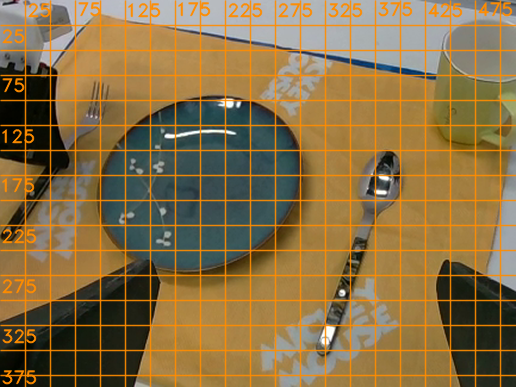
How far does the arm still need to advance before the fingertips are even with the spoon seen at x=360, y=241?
186 mm
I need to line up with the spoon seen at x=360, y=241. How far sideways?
62 mm right
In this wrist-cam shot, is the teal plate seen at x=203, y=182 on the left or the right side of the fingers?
left
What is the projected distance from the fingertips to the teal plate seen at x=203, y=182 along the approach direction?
262 mm
